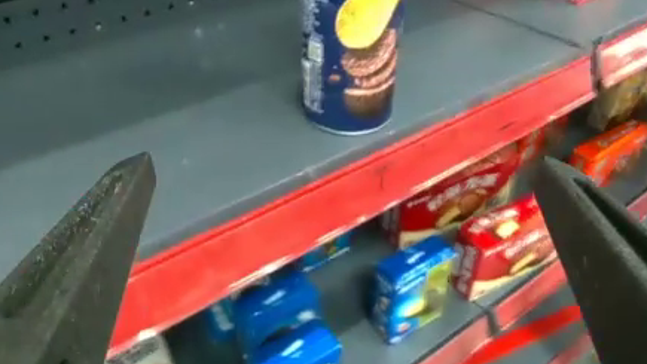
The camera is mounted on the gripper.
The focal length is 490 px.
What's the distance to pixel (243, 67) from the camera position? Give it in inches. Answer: 16.1
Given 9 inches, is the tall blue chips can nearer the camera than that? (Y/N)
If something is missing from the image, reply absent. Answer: N.
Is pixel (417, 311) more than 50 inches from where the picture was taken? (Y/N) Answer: N.
